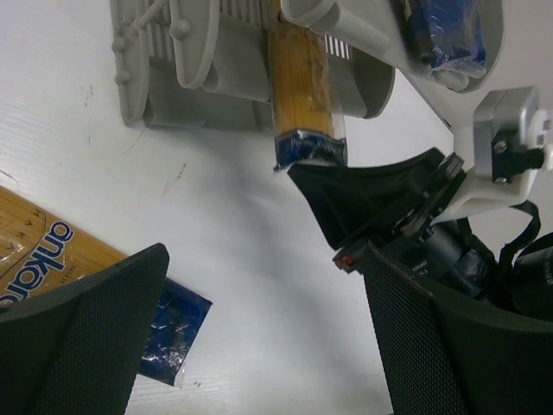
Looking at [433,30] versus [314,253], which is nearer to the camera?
[433,30]

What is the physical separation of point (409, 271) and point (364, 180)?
0.15m

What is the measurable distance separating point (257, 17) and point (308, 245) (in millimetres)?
302

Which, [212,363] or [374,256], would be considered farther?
[212,363]

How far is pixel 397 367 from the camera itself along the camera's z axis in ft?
0.34

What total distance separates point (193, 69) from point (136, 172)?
136 mm

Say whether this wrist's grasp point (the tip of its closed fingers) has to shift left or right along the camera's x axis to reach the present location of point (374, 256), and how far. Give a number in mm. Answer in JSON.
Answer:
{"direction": "right", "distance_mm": 43}

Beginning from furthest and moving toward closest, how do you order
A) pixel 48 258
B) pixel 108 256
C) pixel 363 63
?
1. pixel 363 63
2. pixel 108 256
3. pixel 48 258

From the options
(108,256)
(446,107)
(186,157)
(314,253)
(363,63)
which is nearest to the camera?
(108,256)

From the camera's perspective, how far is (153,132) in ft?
1.10

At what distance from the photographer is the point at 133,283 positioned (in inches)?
4.51

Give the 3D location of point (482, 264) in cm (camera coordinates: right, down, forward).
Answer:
(13.9, 3.7, 22.7)

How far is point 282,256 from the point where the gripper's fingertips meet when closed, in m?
0.31

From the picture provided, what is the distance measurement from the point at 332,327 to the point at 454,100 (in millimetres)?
681

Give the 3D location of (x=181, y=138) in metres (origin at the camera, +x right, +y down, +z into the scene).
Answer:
(-0.100, -0.076, 0.357)

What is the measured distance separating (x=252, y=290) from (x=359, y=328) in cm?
25.5

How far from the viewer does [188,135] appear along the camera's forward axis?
0.36 m

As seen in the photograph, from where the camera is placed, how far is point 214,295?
0.38 metres

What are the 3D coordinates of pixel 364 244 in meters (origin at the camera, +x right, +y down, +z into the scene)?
(0.065, 0.025, 0.250)

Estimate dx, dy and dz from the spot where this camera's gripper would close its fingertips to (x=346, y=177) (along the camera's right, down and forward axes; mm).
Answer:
(59, -42, 110)

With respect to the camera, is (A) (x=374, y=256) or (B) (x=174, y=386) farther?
(B) (x=174, y=386)

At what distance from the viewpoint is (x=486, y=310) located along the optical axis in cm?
7.8

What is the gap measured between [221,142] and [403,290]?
329 millimetres

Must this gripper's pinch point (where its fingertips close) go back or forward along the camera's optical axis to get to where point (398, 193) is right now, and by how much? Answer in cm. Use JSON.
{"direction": "forward", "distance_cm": 7.6}

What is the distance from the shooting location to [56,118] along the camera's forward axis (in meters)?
0.28

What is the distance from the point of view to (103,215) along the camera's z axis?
29.8 centimetres

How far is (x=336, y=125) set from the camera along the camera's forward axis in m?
0.29
